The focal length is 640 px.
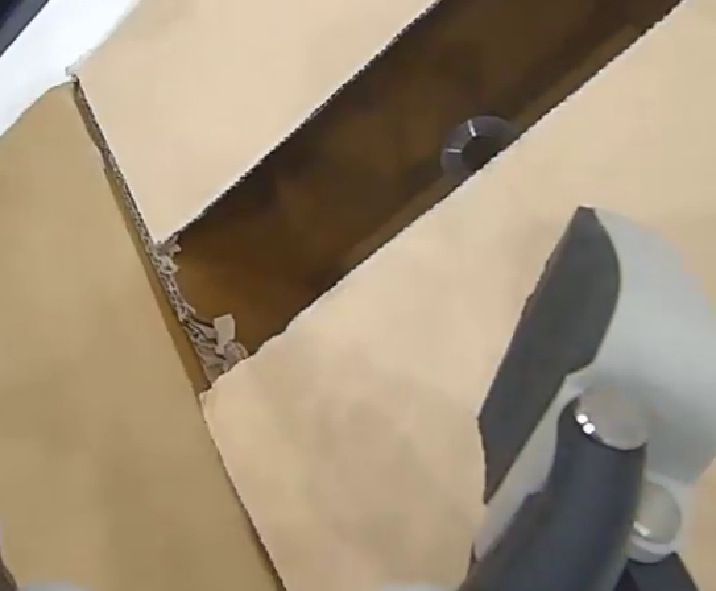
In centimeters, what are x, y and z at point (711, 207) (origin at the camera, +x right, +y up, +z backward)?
(8.8, 2.1, -16.9)

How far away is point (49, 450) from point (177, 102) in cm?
14.3

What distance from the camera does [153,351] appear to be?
0.760 feet

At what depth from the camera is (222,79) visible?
0.798 ft

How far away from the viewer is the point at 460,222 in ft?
0.641

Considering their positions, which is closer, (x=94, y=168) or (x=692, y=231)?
(x=692, y=231)

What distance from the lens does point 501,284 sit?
0.188 meters

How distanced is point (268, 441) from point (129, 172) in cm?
12.4

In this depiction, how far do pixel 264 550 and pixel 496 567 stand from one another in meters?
0.146

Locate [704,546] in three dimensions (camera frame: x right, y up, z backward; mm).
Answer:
(74, -54, -158)

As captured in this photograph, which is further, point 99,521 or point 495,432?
point 99,521

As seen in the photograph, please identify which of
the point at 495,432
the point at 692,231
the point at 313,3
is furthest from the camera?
the point at 313,3

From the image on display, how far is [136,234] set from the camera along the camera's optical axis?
25.2 cm

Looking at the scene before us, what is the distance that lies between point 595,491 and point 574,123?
13.6 cm

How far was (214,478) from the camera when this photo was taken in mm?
213

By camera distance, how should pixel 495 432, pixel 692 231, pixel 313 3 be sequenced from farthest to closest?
pixel 313 3, pixel 692 231, pixel 495 432

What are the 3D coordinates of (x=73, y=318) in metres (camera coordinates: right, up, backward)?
(-0.114, -0.013, -0.249)

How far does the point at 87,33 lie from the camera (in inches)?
21.57

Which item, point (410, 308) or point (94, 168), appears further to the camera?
point (94, 168)

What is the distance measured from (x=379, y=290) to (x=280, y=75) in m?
0.092

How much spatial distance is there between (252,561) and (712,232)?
0.511ft

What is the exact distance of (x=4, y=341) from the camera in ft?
0.855

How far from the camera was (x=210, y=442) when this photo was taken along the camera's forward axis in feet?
0.709
